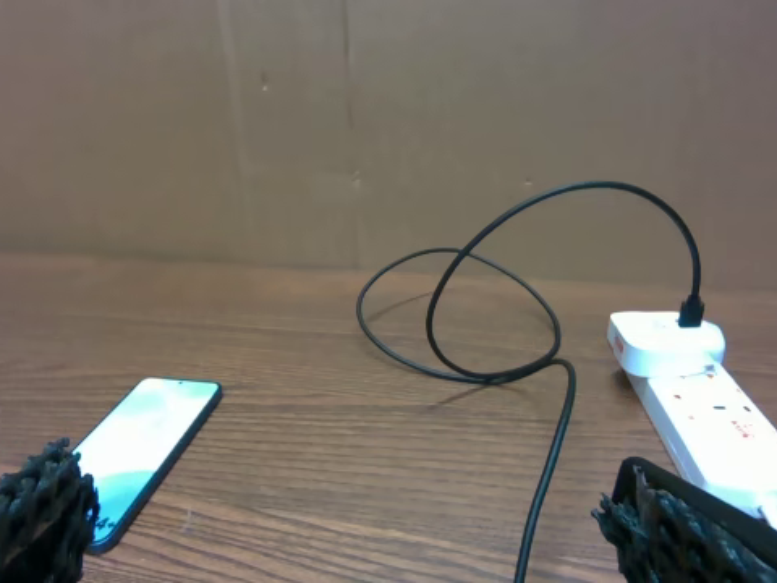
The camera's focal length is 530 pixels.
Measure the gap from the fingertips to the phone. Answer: 32.5 cm
